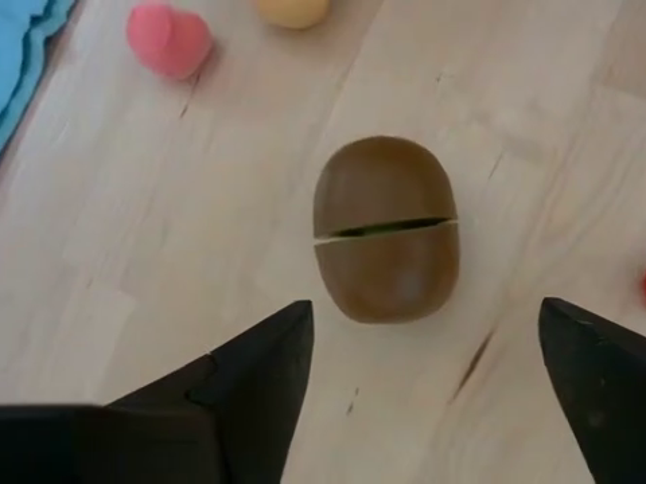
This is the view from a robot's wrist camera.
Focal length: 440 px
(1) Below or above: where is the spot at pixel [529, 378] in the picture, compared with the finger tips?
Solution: Below.
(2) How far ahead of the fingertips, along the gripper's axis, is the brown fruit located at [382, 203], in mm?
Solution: 36 millimetres.
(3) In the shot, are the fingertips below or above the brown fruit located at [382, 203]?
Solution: Below.
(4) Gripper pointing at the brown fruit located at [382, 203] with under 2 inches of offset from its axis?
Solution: Yep.
